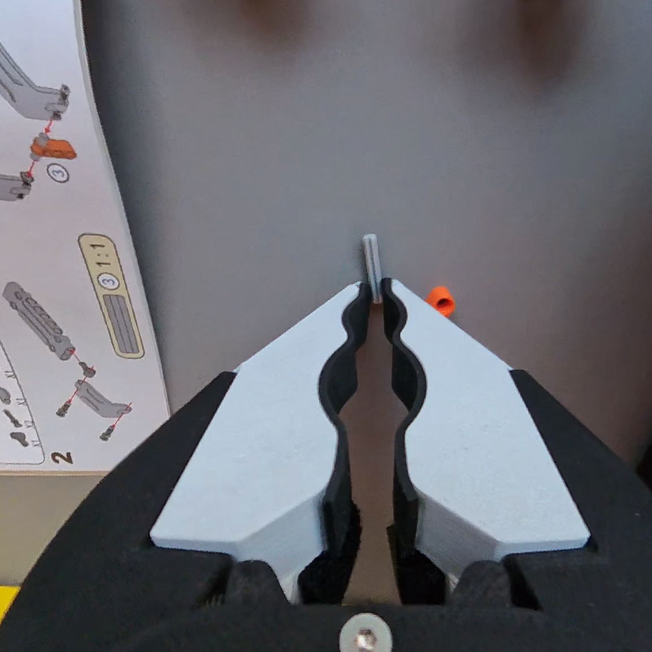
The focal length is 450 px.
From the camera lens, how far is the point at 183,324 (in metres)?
0.16

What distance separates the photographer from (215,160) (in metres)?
0.14

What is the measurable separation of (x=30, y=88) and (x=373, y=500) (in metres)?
0.19

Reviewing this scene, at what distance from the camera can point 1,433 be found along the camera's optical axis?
18.6 cm

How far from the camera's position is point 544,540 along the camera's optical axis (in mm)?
60

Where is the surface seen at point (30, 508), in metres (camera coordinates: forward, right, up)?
(0.209, -0.122, -0.077)

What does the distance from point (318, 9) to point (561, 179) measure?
8.5 cm

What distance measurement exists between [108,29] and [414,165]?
86 millimetres

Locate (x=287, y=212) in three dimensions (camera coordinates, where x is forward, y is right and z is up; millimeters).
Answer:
(143, -10, 35)

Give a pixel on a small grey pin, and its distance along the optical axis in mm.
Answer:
(372, 262), 145 mm

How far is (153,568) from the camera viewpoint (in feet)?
0.21

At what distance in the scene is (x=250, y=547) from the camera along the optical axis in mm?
66

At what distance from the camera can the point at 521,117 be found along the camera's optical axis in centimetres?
12.6

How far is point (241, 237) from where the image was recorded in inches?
5.81
